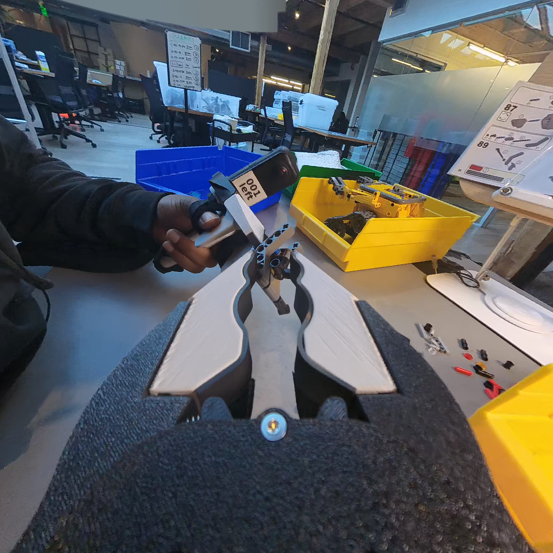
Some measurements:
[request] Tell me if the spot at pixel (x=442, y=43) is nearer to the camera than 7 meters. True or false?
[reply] true
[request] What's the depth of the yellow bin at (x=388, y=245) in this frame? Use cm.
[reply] 38.8 centimeters
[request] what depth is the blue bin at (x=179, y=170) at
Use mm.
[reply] 544 millimeters
